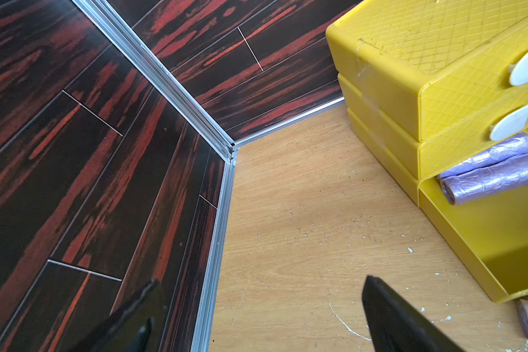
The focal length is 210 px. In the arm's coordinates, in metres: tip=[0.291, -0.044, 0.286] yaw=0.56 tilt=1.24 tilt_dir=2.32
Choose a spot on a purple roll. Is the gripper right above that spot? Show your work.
Purple roll: pixel (477, 184)
Where the gripper would land: (361, 340)
Offset right in the picture ≈ 0.195 m
Offset up in the picture ≈ 0.144 m
Picture right, in the arm's axes = (cos(yaw), sin(yaw)) = (cos(0.56), sin(0.56)) = (0.847, 0.531)
Picture up, in the arm's axes = (-sin(yaw), cos(yaw)) = (-0.531, 0.847)
Move = offset right × picture right + offset up × picture up = 0.195 × (0.847, 0.531) + 0.144 × (-0.531, 0.847) = (0.089, 0.226) m
Target = tip + move = (0.291, -0.044) + (0.089, 0.226) = (0.380, 0.182) m
Distance to move = √(0.089² + 0.226²) = 0.243 m
Lined up (within 0.02 m)? 0.243 ≥ 0.02, so no
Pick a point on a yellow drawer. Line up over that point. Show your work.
Yellow drawer: pixel (426, 46)
Where the gripper would land: (361, 340)
Offset right in the picture ≈ 0.154 m
Offset up in the picture ≈ 0.196 m
Picture right, in the arm's axes = (cos(yaw), sin(yaw)) = (cos(0.56), sin(0.56)) = (0.847, 0.531)
Picture up, in the arm's axes = (-sin(yaw), cos(yaw)) = (-0.531, 0.847)
Move = offset right × picture right + offset up × picture up = 0.154 × (0.847, 0.531) + 0.196 × (-0.531, 0.847) = (0.026, 0.248) m
Target = tip + move = (0.291, -0.044) + (0.026, 0.248) = (0.317, 0.204) m
Distance to move = √(0.026² + 0.248²) = 0.249 m
Lined up to begin with (within 0.02 m)? 0.249 ≥ 0.02, so no
